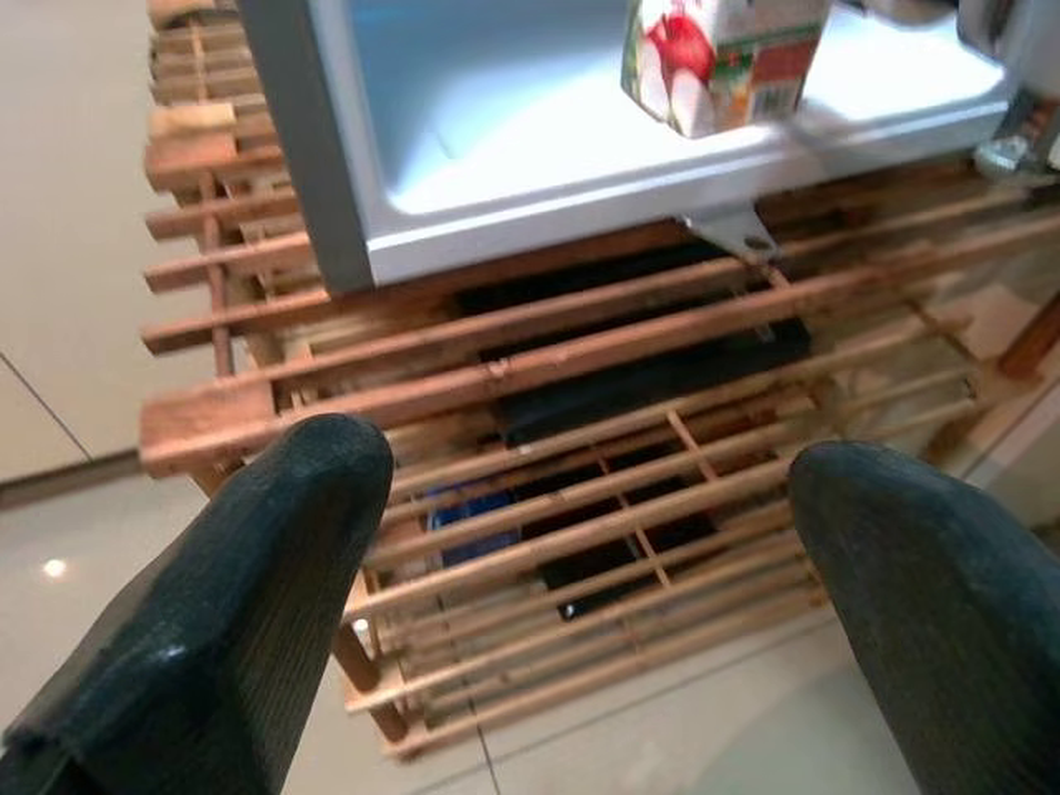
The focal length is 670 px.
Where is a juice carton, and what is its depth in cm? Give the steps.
Pixel: (721, 58)
Opposite edges: (621, 69), (809, 69)
Size in the image = 809 - 621 = 188 px
Actual size ≈ 9.5 cm
Distance = focal length * actual size / size in the image = 670 * 9.5 / 188 = 33.9 cm
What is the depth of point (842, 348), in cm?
55.4
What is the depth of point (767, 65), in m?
0.327
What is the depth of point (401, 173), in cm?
31.3
